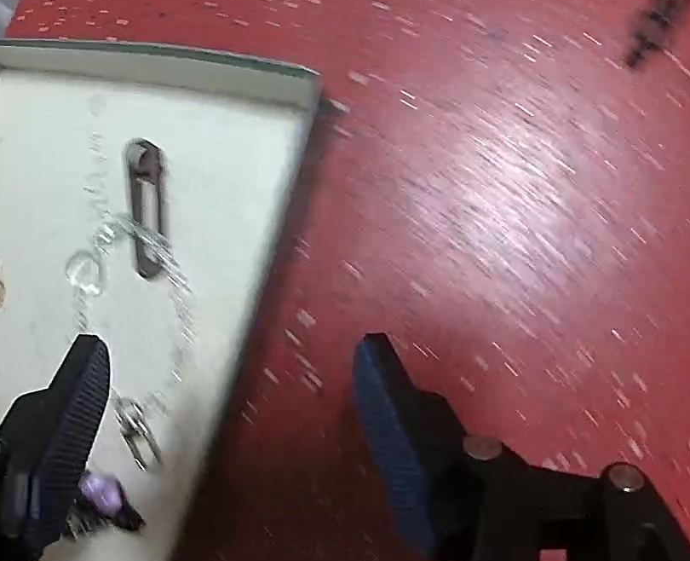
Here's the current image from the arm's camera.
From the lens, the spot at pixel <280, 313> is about 21 centimeters away.
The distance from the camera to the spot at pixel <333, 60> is 21 centimeters.
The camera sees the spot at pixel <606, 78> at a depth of 19 centimeters.
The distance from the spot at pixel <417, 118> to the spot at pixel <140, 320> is 15 centimeters.
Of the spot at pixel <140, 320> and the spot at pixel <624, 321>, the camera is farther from the spot at pixel <140, 320>.
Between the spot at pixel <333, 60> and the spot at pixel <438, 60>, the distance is 5 centimeters.
